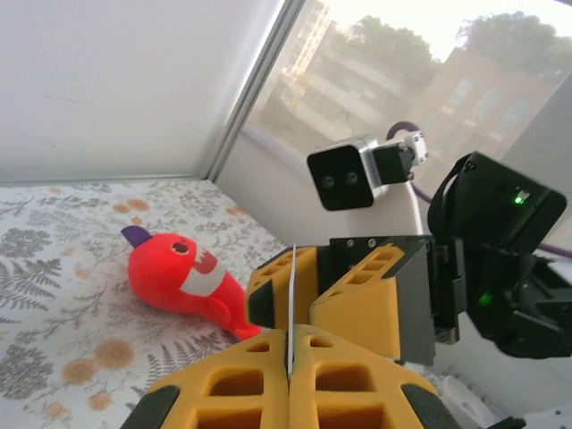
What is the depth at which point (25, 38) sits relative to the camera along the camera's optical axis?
483 mm

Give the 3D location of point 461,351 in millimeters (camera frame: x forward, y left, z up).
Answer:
(739, -380, -290)

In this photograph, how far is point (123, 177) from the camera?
29.35 inches

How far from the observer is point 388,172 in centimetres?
21.0

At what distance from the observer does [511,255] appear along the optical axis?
0.245 meters

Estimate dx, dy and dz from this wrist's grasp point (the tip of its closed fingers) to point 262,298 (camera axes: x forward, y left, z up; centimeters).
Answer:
(8.9, 1.2, -0.8)

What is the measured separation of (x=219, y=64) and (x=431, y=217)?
2.142 ft

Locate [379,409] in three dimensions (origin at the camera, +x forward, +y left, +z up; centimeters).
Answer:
(5.7, -1.6, -3.2)

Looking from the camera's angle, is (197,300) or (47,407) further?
(197,300)

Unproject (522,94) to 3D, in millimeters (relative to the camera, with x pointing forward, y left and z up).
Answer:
(631, -435, 218)

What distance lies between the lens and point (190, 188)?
82.7 centimetres

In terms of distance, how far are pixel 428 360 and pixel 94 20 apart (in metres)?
0.627

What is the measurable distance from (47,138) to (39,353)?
0.390m

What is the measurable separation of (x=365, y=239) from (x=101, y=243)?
1.488ft

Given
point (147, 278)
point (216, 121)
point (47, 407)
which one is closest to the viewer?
point (47, 407)

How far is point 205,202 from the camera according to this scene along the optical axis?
0.803 m

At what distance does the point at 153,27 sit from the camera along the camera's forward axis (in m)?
0.606

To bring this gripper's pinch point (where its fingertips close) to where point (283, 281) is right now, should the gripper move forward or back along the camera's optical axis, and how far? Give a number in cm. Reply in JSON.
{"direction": "forward", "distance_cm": 10.0}

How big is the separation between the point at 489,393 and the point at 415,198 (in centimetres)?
72.2

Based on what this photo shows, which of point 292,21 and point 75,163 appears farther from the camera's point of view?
point 292,21

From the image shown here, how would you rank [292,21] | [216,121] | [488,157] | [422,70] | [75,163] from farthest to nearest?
[216,121], [292,21], [422,70], [75,163], [488,157]

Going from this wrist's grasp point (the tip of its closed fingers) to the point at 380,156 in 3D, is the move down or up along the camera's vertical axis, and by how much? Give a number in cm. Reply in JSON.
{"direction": "up", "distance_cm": 6.9}

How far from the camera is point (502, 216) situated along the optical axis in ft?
0.777

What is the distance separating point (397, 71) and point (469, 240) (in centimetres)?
59.3

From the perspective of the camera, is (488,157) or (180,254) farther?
(180,254)

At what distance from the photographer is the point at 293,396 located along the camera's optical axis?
0.197 ft

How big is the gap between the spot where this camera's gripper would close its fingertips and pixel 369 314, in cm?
6.3
